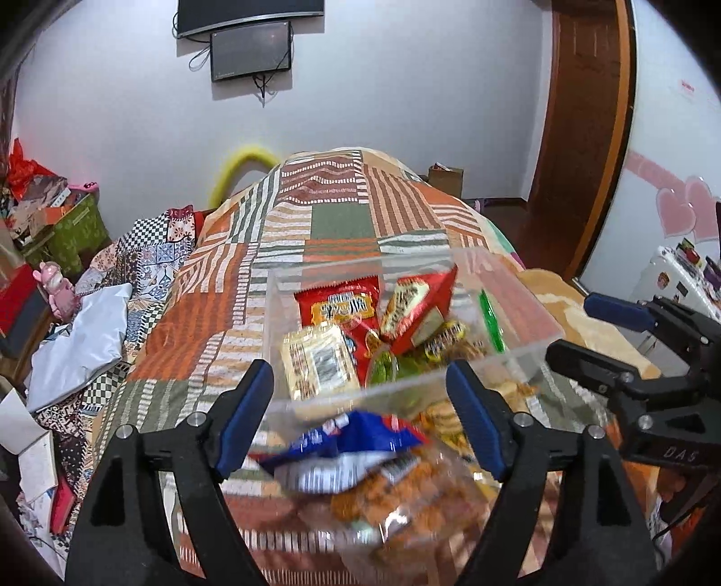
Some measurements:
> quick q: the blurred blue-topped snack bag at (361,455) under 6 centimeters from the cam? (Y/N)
N
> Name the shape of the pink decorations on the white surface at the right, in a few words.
Heart-shaped
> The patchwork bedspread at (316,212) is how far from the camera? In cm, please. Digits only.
49.7
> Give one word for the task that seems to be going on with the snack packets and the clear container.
Sorting
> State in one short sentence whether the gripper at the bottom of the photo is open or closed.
The gripper is open.
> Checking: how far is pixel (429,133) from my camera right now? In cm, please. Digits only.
150.1
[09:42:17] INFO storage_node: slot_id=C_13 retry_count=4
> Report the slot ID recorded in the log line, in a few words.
C_13
